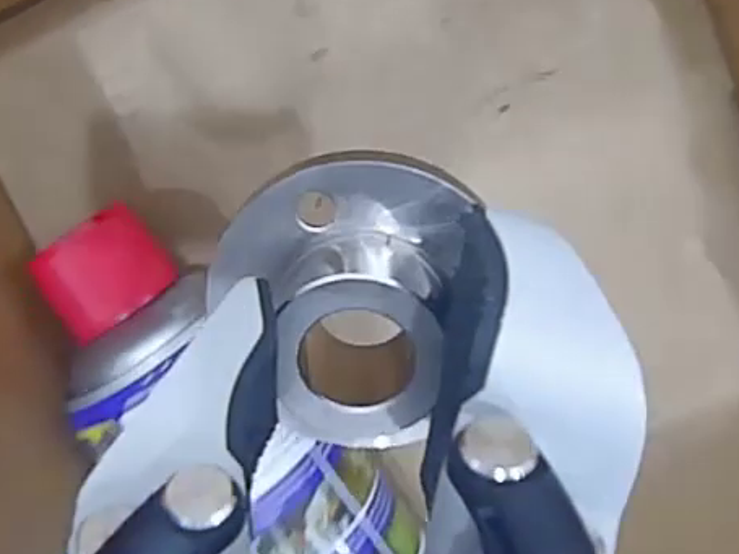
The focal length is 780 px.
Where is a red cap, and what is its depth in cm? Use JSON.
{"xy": [106, 268], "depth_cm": 20.4}
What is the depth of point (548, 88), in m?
0.231
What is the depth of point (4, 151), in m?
0.241
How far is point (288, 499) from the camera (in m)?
0.201
